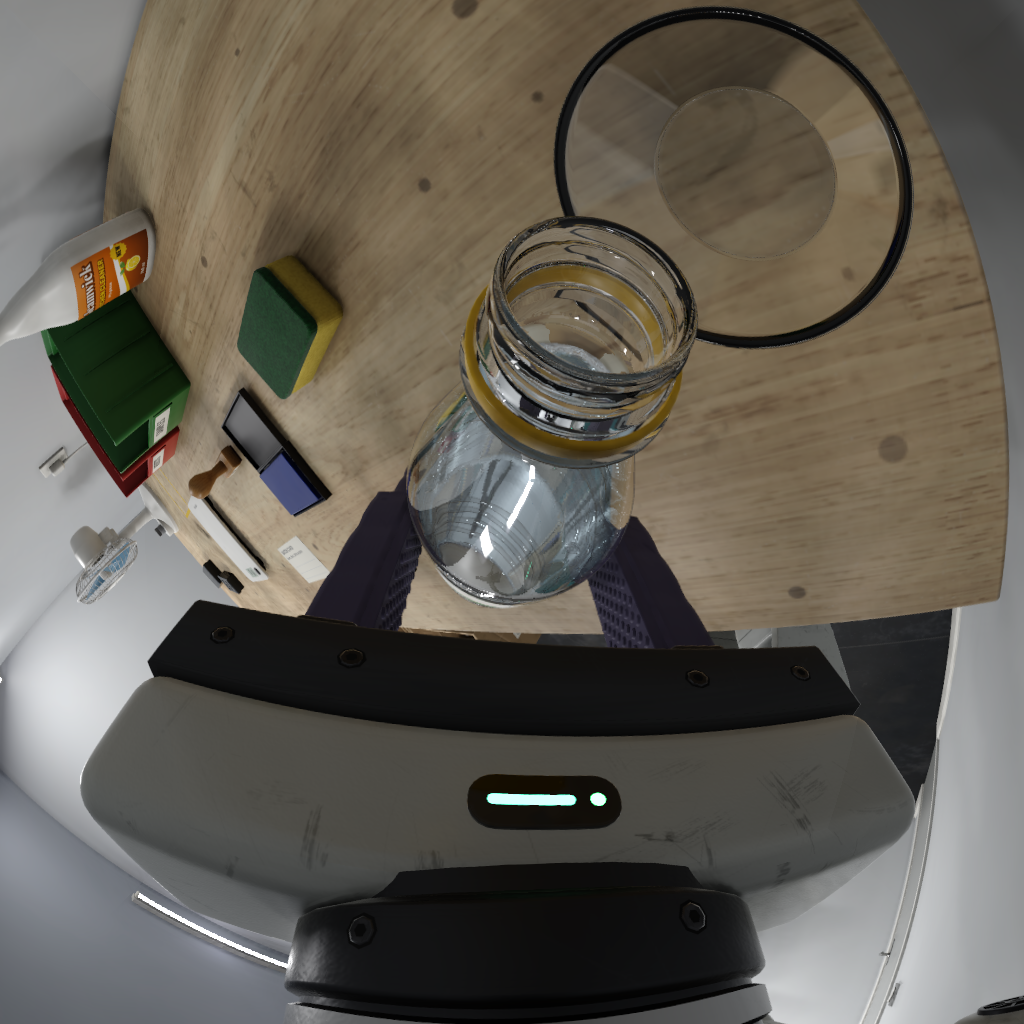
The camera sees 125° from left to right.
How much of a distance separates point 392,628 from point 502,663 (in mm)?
51

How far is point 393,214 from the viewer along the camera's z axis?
211 millimetres

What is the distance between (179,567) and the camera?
2320 millimetres

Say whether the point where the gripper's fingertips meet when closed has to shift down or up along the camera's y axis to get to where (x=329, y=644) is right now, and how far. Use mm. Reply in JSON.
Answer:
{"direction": "down", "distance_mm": 32}

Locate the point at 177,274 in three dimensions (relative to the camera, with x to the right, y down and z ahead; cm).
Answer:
(-33.4, -23.7, 34.0)

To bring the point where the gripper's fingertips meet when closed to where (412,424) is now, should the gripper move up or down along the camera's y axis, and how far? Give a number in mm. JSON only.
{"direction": "up", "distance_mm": 51}

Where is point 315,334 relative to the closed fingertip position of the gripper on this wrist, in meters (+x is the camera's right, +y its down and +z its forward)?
(-0.121, -0.102, 0.056)

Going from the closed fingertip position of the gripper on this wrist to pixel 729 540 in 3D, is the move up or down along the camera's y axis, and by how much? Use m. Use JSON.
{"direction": "down", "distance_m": 0.027}

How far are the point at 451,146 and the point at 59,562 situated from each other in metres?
2.346

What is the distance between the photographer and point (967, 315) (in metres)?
0.109

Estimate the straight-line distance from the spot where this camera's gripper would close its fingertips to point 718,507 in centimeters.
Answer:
12.0

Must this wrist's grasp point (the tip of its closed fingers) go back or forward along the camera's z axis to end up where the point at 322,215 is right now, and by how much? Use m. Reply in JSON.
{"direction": "forward", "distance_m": 0.021}

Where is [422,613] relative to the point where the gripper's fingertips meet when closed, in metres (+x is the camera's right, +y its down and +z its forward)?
(-0.103, 0.130, 0.329)

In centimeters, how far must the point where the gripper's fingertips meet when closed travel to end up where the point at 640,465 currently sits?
8.4

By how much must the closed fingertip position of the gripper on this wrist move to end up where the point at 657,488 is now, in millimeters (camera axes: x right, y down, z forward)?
(84, -3, 44)

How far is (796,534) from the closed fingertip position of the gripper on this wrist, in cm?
15.9

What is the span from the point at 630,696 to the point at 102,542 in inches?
59.56

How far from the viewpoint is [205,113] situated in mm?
198

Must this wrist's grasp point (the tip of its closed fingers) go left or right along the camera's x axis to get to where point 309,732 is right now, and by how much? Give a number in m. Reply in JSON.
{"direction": "left", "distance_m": 0.024}

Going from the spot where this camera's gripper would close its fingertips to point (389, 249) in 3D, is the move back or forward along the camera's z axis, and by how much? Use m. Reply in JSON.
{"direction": "forward", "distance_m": 0.020}
